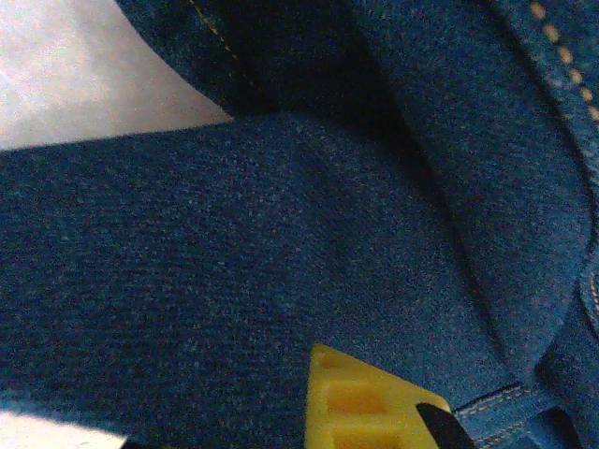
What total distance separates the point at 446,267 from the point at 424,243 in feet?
0.04

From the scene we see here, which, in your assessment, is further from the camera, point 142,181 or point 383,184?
point 383,184

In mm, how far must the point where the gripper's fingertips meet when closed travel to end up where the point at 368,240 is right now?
36

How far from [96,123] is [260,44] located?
46 mm

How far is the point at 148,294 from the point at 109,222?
1.5 centimetres

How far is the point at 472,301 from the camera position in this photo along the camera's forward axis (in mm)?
107

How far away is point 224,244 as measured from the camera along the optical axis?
0.07 meters

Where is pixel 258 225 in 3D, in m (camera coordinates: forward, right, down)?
(0.072, -0.007, 0.000)

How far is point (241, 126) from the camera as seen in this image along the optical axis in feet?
0.27

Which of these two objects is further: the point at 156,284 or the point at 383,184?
the point at 383,184

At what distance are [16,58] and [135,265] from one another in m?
0.06

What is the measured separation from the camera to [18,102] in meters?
0.09

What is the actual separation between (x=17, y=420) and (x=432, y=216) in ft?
0.47

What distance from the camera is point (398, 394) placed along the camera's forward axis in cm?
6.6

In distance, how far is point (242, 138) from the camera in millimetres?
80

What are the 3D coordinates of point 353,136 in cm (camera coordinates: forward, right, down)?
(9.5, 1.5, -2.3)

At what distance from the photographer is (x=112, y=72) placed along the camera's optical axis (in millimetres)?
89

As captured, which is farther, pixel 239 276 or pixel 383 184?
pixel 383 184

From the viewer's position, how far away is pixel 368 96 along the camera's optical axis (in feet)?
0.31

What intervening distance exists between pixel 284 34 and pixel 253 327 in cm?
6.9

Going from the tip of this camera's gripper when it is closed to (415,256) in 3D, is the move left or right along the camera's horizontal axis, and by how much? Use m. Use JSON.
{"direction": "right", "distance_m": 0.032}

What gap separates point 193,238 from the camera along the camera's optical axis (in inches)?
2.54

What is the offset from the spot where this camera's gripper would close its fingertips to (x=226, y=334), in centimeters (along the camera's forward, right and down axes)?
(-3.5, -1.2, -1.8)

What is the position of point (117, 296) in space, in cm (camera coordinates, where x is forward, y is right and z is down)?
(5.5, -2.7, 1.1)
